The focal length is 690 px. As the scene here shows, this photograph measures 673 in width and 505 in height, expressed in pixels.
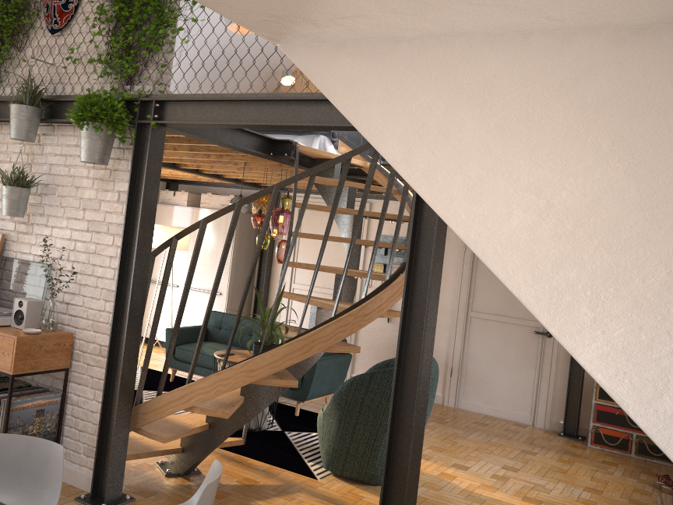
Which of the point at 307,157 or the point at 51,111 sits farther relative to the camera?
the point at 307,157

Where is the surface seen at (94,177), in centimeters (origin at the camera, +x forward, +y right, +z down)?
(452, -161, -50)

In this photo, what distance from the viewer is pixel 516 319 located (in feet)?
25.8

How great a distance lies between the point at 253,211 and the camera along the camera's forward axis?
6588mm

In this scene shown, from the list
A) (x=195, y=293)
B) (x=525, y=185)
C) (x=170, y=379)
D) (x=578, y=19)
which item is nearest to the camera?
(x=578, y=19)

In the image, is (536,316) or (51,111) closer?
(536,316)

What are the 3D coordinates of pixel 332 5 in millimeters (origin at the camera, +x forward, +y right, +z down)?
(1276, -8, -464)

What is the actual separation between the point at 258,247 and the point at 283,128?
2.61 feet

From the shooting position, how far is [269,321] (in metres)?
4.23

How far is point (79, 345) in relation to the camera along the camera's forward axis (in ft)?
14.8

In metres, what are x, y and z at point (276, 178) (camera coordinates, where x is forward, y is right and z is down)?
(7.95, -0.69, -0.86)

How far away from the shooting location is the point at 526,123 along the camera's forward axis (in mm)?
1312

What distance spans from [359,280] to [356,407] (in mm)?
3836

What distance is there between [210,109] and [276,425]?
345 centimetres

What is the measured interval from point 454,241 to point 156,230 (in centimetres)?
354

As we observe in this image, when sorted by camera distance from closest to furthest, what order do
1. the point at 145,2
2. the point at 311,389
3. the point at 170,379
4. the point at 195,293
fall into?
the point at 145,2
the point at 311,389
the point at 170,379
the point at 195,293

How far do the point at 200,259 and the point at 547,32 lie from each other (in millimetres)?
8382

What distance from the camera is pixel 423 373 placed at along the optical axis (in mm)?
3303

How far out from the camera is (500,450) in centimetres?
659

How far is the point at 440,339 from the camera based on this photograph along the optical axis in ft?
27.2

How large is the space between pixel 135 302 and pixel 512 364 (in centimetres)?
495

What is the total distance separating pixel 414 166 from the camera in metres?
1.42

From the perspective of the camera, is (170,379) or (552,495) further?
(170,379)
